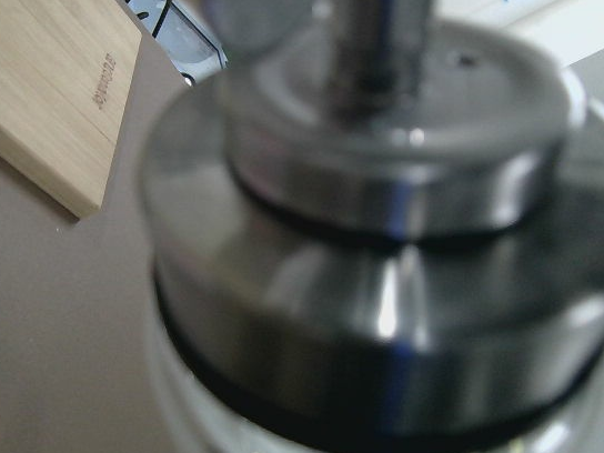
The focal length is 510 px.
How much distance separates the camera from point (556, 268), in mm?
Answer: Around 230mm.
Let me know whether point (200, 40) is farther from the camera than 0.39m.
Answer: Yes.
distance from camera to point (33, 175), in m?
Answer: Around 0.286m.
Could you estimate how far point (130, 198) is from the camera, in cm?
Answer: Around 37.6cm.
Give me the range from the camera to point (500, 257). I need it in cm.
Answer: Around 22.0cm.
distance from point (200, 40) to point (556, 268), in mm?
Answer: Around 833mm.
